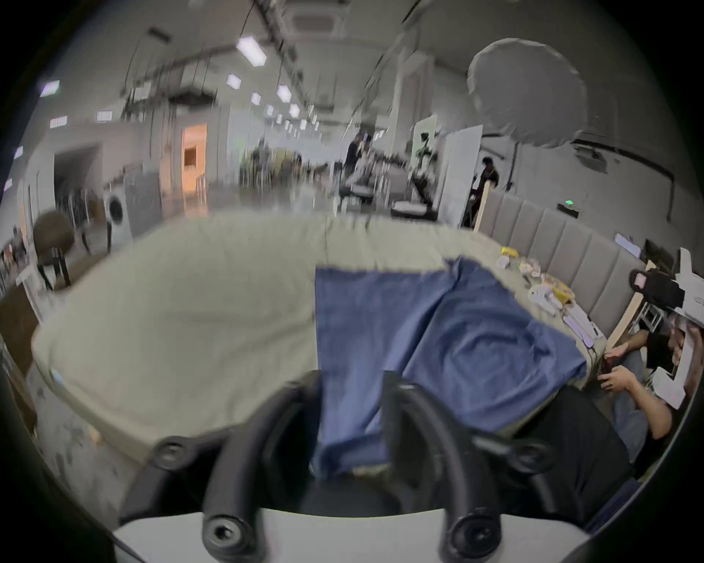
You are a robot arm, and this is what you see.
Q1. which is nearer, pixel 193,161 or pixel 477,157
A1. pixel 477,157

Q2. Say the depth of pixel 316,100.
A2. about 16.9 feet

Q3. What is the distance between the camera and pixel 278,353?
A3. about 0.9 feet

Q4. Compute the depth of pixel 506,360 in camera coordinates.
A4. about 1.0 feet

